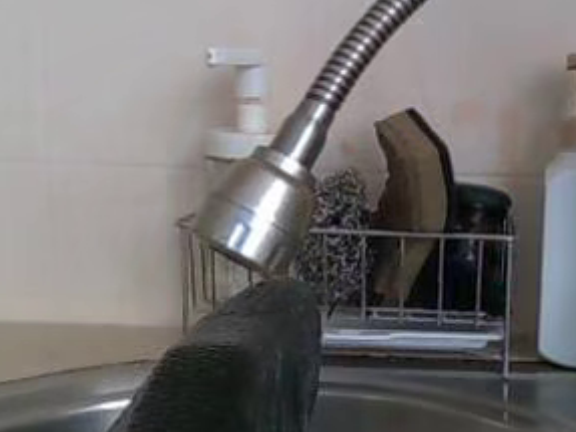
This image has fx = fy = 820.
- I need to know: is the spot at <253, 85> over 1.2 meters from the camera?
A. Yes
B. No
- B.
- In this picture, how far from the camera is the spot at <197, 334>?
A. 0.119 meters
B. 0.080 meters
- B.
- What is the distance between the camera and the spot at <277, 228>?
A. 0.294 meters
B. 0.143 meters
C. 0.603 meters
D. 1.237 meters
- A.
